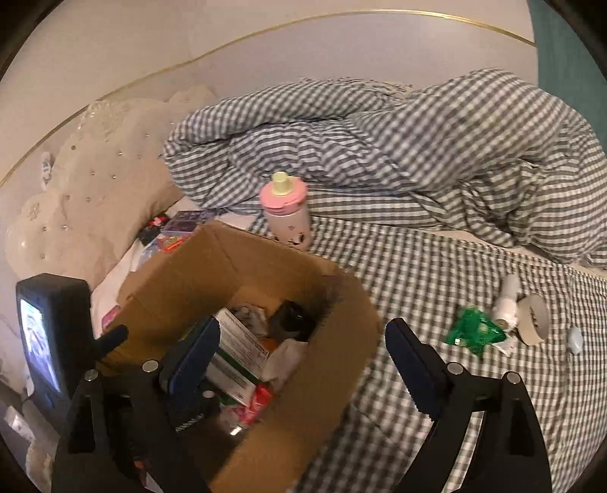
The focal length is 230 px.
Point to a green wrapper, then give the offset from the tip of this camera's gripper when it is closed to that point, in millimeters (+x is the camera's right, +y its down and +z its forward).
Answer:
(474,334), offset (236, 75, 119)

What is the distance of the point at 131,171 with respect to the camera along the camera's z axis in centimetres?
90.8

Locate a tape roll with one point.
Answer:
(533, 319)

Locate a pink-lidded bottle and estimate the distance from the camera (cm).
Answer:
[286, 212], 38.8 cm

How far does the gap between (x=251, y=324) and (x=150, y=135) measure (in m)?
1.249

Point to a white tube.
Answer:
[506, 300]

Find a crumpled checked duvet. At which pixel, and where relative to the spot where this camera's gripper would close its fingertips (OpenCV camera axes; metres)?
(417,151), offset (0.192, -0.212, 0.207)

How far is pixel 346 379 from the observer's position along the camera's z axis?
0.698 feet

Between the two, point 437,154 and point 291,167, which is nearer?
point 437,154

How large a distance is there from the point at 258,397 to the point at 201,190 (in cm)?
48.8

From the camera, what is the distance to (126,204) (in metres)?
0.629

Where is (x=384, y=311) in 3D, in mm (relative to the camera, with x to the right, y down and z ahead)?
(124, 88, 339)

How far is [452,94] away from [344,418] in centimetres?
49.8

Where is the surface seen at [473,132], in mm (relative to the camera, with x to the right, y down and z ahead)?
(271, -194, 262)

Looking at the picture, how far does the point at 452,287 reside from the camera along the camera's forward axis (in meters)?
0.332

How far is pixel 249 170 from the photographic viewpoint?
1.692 ft

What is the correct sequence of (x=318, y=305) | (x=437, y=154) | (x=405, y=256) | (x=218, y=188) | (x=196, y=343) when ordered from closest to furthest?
(x=196, y=343) → (x=318, y=305) → (x=437, y=154) → (x=405, y=256) → (x=218, y=188)

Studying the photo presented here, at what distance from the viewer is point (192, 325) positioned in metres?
0.341

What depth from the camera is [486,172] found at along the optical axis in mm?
314

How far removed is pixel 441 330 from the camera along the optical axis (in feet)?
0.959

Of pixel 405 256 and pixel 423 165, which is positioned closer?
pixel 423 165

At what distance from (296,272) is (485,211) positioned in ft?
1.332
